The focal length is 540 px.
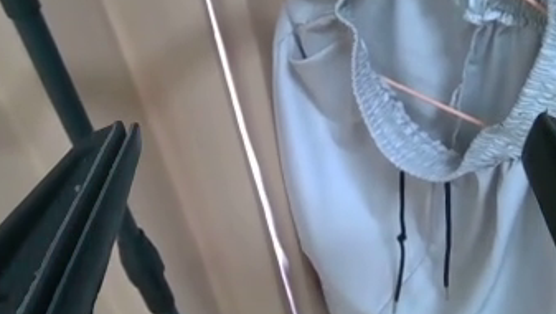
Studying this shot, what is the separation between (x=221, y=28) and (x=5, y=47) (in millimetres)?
231

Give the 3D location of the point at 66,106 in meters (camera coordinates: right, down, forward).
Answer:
(-0.150, -0.036, 0.385)

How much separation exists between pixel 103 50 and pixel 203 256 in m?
0.36

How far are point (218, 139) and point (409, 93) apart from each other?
1.034ft

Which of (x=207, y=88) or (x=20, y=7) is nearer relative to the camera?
(x=20, y=7)

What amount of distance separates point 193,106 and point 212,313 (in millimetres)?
402

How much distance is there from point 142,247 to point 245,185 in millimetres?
292

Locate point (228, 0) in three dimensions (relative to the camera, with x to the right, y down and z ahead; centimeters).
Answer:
(-5.5, -17.6, 60.6)

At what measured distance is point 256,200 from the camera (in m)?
0.78

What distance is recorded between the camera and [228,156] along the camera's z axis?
28.67 inches

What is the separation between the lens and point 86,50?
59.4cm

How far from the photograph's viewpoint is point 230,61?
656mm

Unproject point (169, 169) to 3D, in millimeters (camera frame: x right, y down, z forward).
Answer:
(-143, 16, 710)

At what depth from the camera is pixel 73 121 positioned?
0.39 m

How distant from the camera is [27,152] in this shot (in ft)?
2.08

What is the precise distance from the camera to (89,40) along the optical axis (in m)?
0.59

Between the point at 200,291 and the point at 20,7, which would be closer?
the point at 20,7

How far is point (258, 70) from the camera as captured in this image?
26.24 inches

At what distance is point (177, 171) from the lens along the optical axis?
2.347 ft

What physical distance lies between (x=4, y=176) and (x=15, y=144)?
46mm
